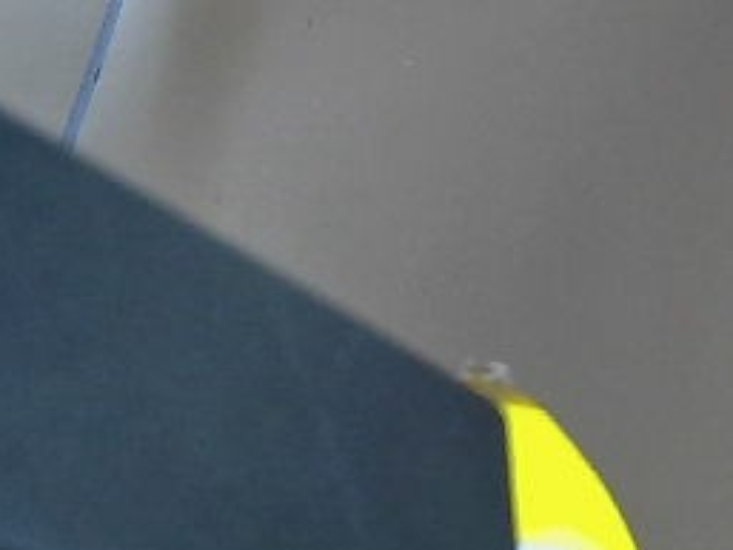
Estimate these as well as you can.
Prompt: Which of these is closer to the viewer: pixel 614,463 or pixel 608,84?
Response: pixel 614,463

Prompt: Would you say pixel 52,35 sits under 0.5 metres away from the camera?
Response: no

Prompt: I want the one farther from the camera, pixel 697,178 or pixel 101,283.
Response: pixel 697,178

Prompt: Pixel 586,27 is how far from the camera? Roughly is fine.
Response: 0.49 metres

